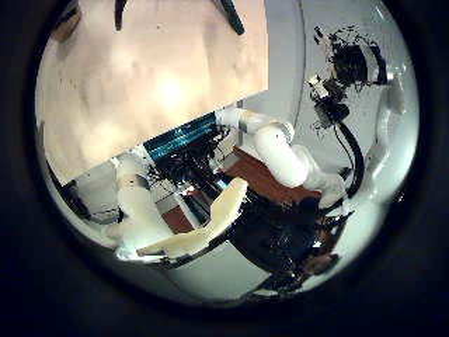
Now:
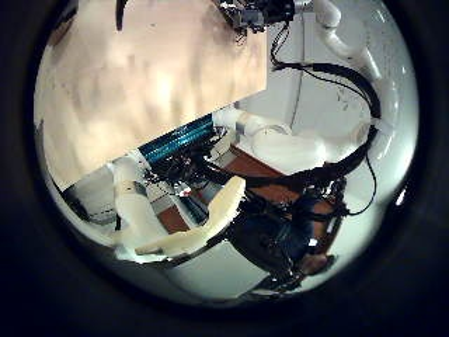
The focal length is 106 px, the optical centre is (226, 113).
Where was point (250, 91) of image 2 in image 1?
[252, 91]
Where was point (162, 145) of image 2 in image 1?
[166, 142]
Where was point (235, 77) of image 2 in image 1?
[236, 78]
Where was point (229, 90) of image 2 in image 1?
[231, 90]
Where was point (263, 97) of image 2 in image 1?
[265, 96]
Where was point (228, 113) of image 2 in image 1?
[230, 111]
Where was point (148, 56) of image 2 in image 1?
[153, 57]
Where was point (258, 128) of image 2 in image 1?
[261, 126]
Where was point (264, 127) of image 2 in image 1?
[267, 125]
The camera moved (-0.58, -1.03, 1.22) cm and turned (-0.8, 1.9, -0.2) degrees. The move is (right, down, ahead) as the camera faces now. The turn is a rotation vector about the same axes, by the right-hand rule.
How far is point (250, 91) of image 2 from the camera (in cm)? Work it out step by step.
Same point in image 1: (252, 91)
Lens distortion: small
Corrected for the turn = (252, 91) rotated by (0.8, -1.9, 0.2) degrees = (248, 90)
Parallax in x = 248 - 250 = -2 px, too small to triangulate
Depth ~ 57.1 cm
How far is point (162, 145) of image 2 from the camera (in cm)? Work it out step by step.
Same point in image 1: (166, 142)
Lens distortion: too large to triangulate
Depth ~ 34.9 cm
